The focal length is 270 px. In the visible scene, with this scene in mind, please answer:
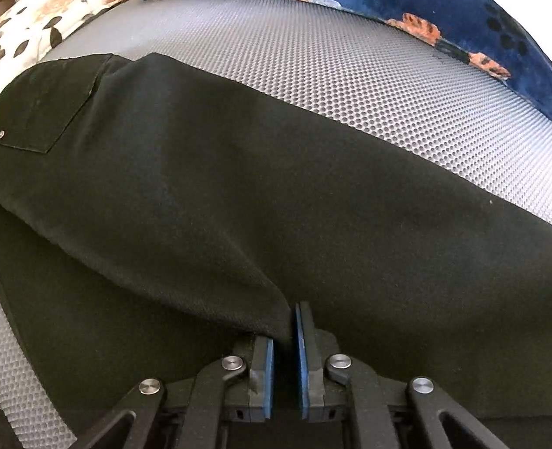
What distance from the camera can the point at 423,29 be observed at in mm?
227

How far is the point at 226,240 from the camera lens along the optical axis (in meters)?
0.12

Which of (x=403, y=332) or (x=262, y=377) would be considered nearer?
(x=262, y=377)

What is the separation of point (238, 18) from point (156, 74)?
17.3 centimetres

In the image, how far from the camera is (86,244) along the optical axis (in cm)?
12.4

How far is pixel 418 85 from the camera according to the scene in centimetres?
20.3

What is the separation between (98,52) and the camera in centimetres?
27.9

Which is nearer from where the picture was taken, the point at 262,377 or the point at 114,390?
the point at 262,377

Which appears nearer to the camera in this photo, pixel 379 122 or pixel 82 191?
pixel 82 191

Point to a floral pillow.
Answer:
[25,32]

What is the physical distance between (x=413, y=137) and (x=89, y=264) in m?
0.23

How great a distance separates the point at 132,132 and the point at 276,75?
0.414ft

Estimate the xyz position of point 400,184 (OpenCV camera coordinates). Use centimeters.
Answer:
(7.0, -2.4, 14.0)

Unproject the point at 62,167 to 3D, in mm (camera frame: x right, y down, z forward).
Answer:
(-164, -47, 154)

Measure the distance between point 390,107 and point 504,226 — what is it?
4.92 inches

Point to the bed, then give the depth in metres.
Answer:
[374, 88], 0.198 metres

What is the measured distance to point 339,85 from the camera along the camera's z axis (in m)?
0.20

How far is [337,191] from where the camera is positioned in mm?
138

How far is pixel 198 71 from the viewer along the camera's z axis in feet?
0.63
